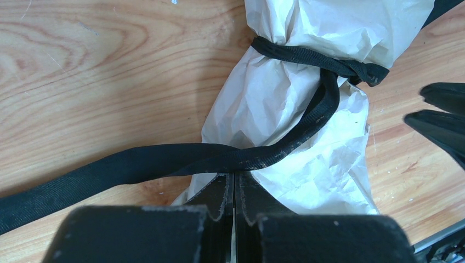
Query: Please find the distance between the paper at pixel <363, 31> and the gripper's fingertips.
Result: 9.7 cm
